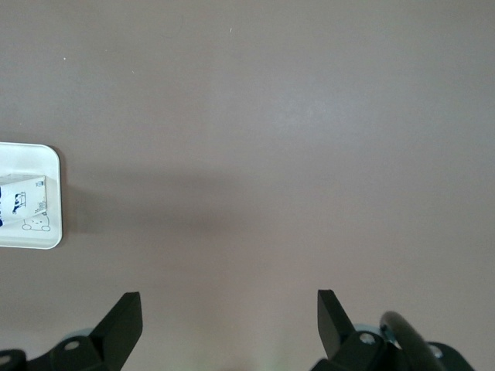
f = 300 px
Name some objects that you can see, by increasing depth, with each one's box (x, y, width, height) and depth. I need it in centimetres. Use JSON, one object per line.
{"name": "white small box", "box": [0, 174, 47, 53], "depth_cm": 55.0}
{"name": "white rectangular tray", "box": [0, 142, 63, 108], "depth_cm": 62.7}

